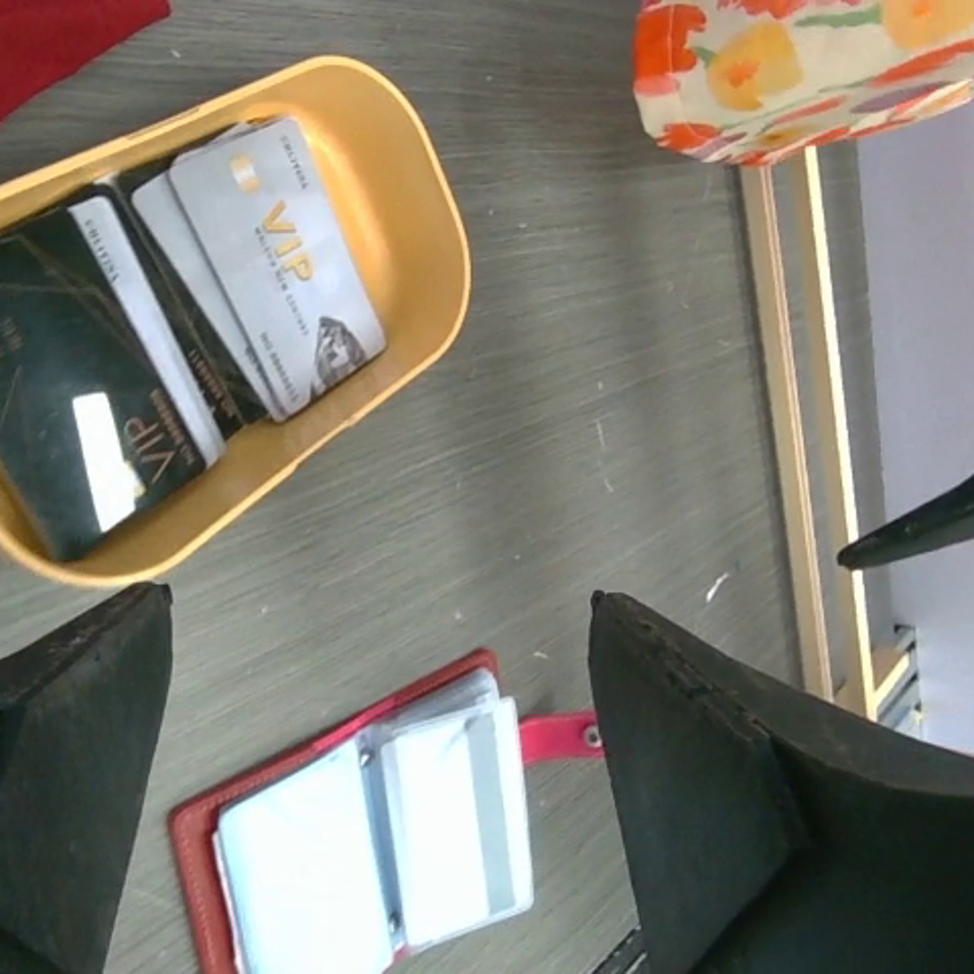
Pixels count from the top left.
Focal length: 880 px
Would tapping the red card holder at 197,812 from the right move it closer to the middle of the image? no
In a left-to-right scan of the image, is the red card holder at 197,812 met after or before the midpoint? before
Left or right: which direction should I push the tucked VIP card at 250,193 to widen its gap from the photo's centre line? left
